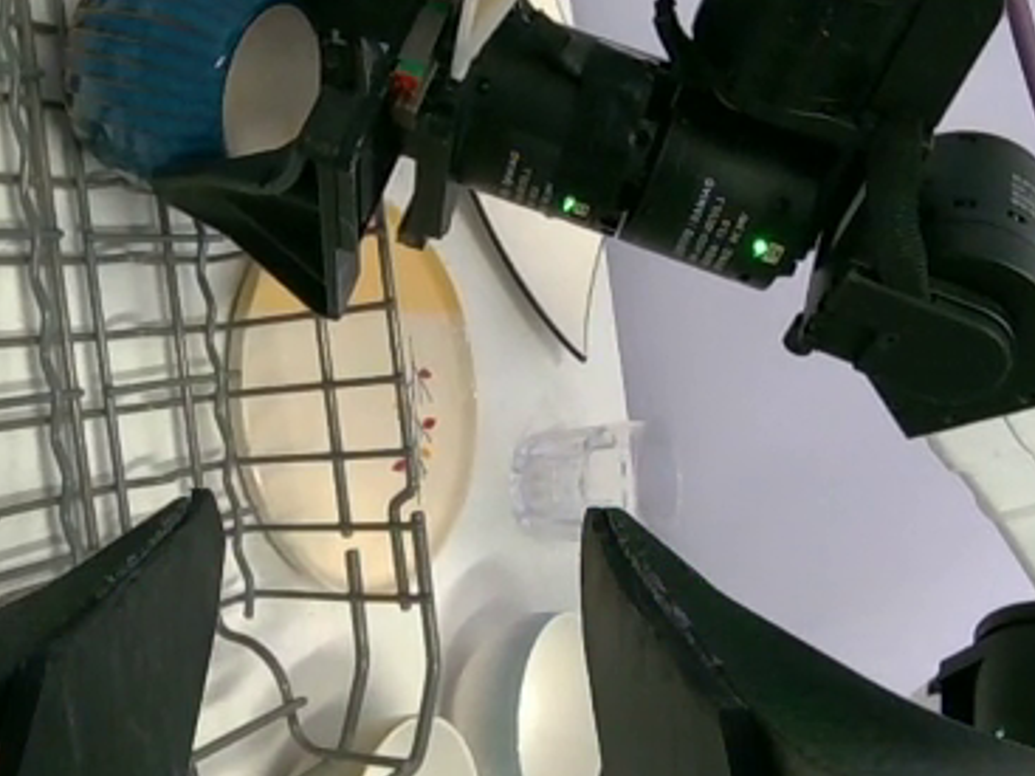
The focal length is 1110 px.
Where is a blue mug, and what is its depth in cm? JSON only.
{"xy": [193, 63], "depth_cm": 35.9}
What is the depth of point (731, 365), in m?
0.90
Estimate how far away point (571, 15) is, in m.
0.85
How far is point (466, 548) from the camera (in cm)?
66.2
